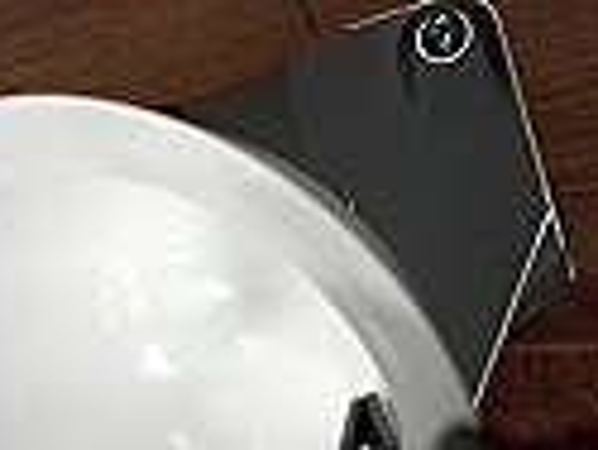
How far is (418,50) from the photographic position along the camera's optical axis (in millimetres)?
395

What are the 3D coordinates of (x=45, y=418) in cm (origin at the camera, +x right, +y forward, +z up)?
(-8.8, 16.0, -6.8)

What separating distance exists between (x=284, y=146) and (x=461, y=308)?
26.0 cm

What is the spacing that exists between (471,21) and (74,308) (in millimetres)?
385

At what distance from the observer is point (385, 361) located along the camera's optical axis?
12.2cm

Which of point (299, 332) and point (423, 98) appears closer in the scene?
point (299, 332)

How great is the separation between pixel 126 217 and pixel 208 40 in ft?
2.616

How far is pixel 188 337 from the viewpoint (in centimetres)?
15.7

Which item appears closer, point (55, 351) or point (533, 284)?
point (55, 351)

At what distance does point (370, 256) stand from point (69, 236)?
10.5 centimetres

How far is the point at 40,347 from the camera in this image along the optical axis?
16.0 cm

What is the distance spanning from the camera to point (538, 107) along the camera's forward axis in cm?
58.5

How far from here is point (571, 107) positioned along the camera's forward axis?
57.2 cm

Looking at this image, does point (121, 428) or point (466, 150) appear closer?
point (121, 428)

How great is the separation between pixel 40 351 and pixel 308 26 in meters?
0.720

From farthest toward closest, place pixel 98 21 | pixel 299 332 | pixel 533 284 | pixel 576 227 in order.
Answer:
pixel 98 21
pixel 576 227
pixel 533 284
pixel 299 332

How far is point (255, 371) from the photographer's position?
155 mm

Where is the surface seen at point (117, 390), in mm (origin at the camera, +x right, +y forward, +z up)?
(-64, 159, -58)

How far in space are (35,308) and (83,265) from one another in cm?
2.2

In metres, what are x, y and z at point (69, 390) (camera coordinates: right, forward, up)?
(-0.080, 0.160, -0.058)

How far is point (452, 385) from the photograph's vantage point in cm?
11.1

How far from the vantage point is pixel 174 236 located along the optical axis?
0.497ft

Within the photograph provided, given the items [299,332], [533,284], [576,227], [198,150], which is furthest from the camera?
[576,227]
